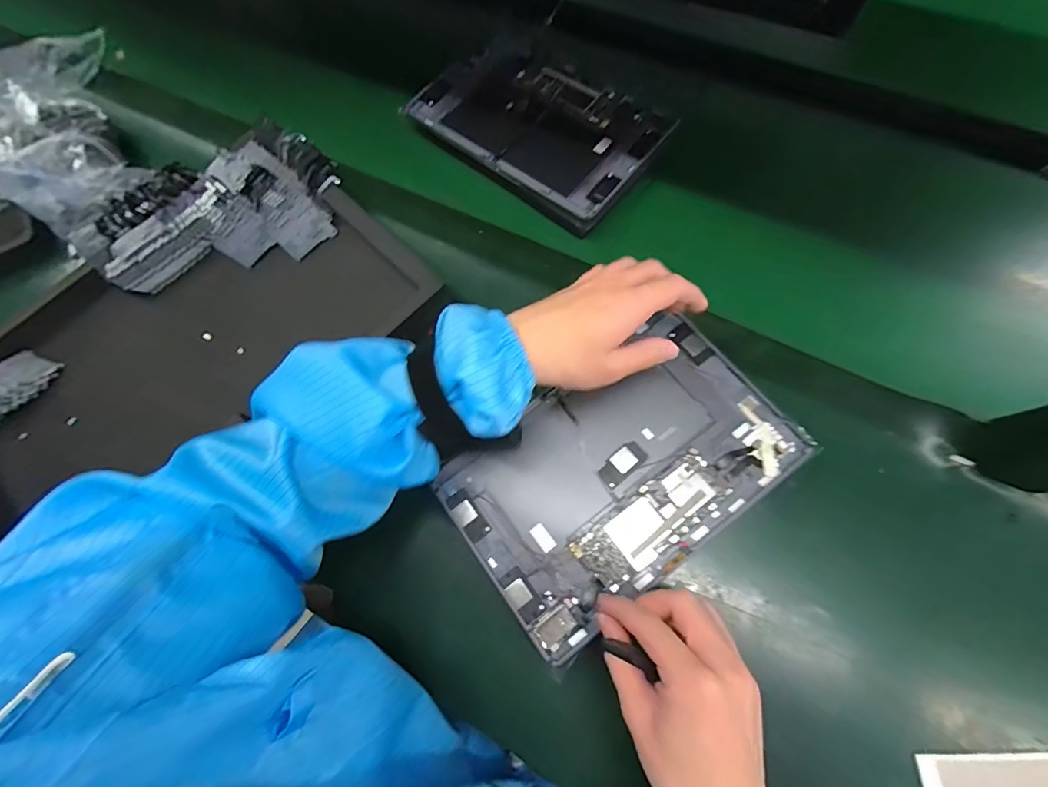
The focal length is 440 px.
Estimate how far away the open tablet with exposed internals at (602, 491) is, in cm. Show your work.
Edge pixels: (490, 579), (739, 369)
True span ≈ 25.7 cm
Span in pixels = √((739 - 490)² + (579 - 369)²) = 326 px
Distance = focal length × true span / span in pixels = 440 × 25.7 / 326 = 34.7 cm
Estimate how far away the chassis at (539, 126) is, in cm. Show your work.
Edge pixels: (451, 64), (633, 186)
True span ≈ 23.7 cm
Span in pixels = √((633 - 451)² + (186 - 64)²) = 219 px
Distance = focal length × true span / span in pixels = 440 × 23.7 / 219 = 47.6 cm
